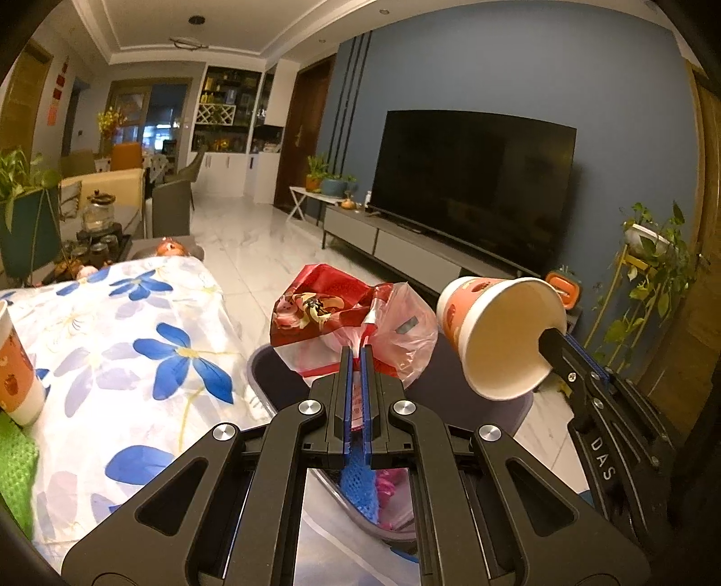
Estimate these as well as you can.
**Question:** Work out how far the point at (315, 252) is from the camera's viewpoint. Use a full sentence.
**Answer:** Seen from the camera, the point at (315, 252) lies at a depth of 2236 mm.

**Question:** Determine whether the point at (487, 328) or the point at (229, 139) is closer to the camera. Use a full sentence.
**Answer:** Comparing how far the point at (487, 328) and the point at (229, 139) are from the camera, the nearer is the point at (487, 328).

**Question:** What's the as-the-crow-flies distance from the point at (487, 328) to the point at (277, 95)? Use a full sentence.
**Answer:** The actual distance between the point at (487, 328) and the point at (277, 95) is close to 4514 mm.

**Question:** At what distance from the camera does the point at (215, 347) appear? Use a full sentence.
**Answer:** The point at (215, 347) has a depth from the camera of 228 mm.

